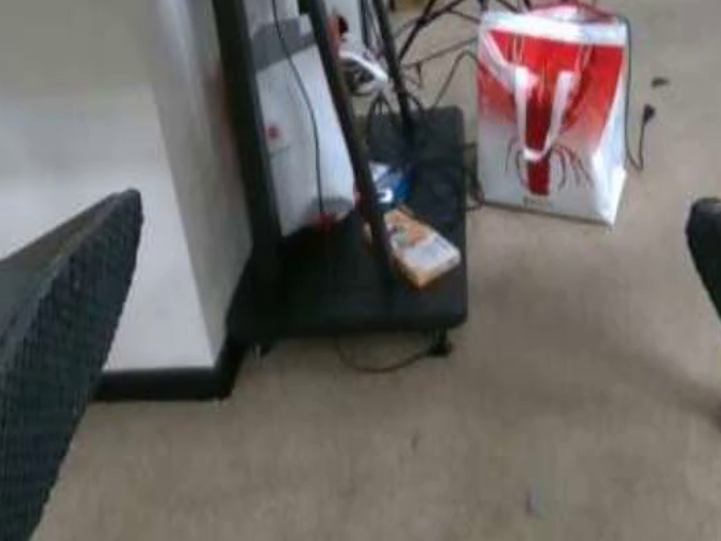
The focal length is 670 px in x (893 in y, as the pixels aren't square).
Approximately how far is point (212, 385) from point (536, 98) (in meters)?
0.717

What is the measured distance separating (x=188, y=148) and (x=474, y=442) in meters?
0.539

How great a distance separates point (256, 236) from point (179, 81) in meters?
0.240

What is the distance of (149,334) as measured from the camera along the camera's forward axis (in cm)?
109.5

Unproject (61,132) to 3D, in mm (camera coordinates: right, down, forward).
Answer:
(-439, -151, 957)

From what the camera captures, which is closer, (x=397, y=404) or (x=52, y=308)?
(x=52, y=308)

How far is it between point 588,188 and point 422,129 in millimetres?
400

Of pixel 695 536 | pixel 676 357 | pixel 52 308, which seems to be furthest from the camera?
pixel 676 357

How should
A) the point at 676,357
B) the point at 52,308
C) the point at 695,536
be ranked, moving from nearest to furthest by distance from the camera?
the point at 52,308
the point at 695,536
the point at 676,357

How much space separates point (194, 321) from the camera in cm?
107.4

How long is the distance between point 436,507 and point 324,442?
19.6 cm

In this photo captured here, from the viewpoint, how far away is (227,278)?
3.804 ft

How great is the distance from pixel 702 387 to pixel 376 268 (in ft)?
1.737

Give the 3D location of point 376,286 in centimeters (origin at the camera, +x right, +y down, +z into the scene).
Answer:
(2.7, 2.0, 115.3)

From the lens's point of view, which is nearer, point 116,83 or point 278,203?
point 116,83

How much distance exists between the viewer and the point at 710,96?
5.411 feet

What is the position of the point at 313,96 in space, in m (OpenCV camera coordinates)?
(-0.083, -0.227, 1.148)

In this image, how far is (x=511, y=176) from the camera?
135.8cm

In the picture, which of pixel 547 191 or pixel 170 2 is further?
pixel 547 191

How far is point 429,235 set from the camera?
1195mm

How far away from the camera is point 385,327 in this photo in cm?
110.3

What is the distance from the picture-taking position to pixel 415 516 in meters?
0.912

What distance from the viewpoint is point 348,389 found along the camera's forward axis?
3.602ft
